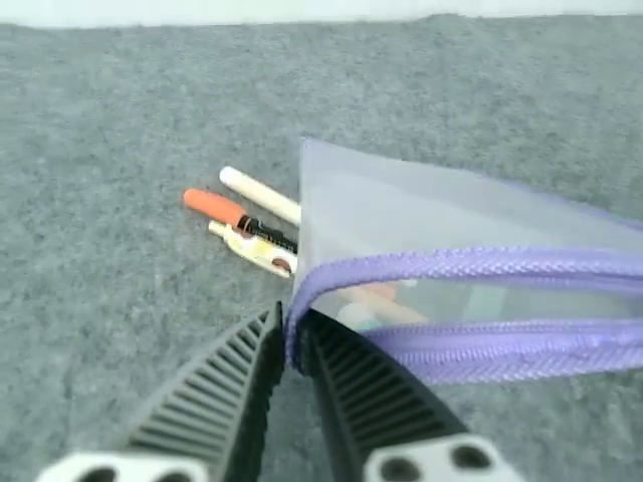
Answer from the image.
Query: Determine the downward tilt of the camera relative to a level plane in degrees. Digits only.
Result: 51
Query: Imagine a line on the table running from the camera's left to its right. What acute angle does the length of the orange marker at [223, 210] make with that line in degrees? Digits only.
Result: 29
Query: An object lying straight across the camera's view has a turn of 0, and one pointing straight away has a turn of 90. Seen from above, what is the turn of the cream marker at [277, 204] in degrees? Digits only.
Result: 32
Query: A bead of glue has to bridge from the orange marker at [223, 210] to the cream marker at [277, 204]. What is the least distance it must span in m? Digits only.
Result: 0.012
